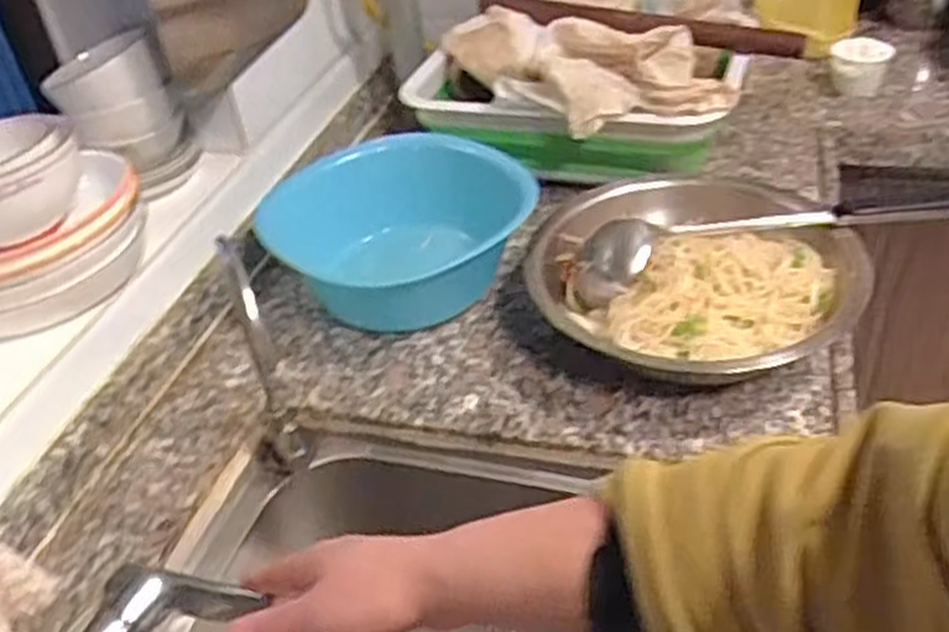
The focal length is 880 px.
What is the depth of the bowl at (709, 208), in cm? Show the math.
Edge pixels: (522, 281), (875, 281)
Actual span ≈ 31.2 cm
Span in pixels = 875 - 522 = 353 px
Depth = focal length · actual span / span in pixels = 880 · 31.2 / 353 = 77.8 cm
